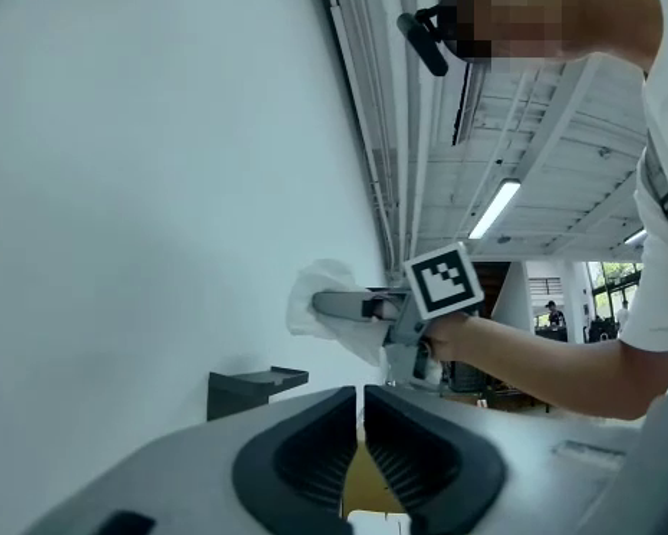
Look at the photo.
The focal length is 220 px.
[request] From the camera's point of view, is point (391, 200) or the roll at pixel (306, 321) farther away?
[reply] point (391, 200)
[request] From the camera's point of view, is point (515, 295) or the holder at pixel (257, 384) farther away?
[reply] point (515, 295)
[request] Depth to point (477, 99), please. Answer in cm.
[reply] about 129.6 centimeters
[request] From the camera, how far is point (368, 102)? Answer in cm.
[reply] about 134.2 centimeters
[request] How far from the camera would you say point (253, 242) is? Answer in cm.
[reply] about 41.5 centimeters
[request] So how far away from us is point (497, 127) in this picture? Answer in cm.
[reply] about 150.5 centimeters
